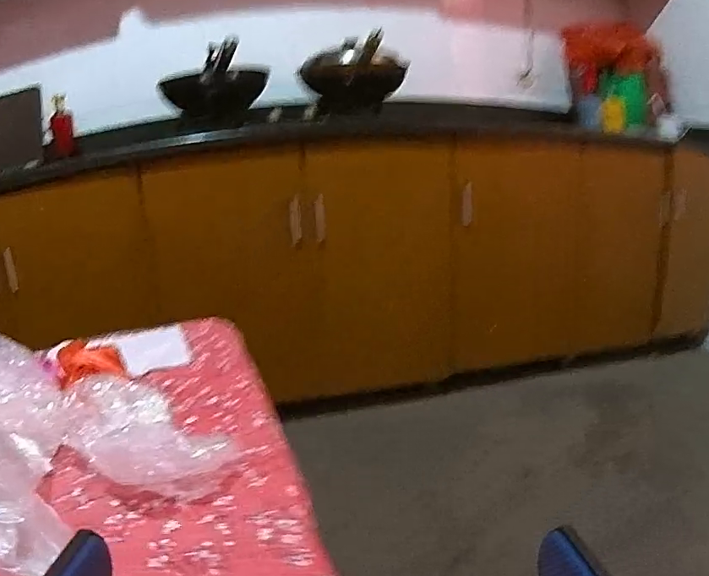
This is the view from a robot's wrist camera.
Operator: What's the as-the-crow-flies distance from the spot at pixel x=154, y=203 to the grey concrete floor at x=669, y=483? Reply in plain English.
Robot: Just about 137.0 centimetres.
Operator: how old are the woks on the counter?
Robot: can't tell from a photo
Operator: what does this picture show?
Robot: a kitchen with brown cabinets and two woks on a dark counter, seen from beside a table with a red floral cover and clear plastic on it.
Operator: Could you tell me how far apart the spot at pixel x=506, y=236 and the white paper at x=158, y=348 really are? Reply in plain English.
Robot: Straight line: 103.3 centimetres.
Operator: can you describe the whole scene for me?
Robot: it's a kitchen with a long row of brown cabinets under a dark countertop, where two dark woks sit along with a red bottle and some colorful items at the right end. in front there's a table with a red floral cover, holding clear crumpled plastic, something orange and a white sheet. the floor is plain and greyish, and two dark blue gripper tips poke in at the bottom.
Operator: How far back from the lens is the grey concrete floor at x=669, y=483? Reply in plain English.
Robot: 100.0 centimetres, roughly.
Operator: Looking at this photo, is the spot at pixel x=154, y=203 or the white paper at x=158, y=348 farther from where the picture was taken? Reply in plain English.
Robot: Looks like the spot at pixel x=154, y=203.
